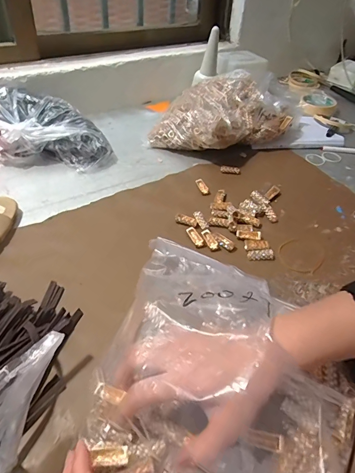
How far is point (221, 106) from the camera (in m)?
0.69
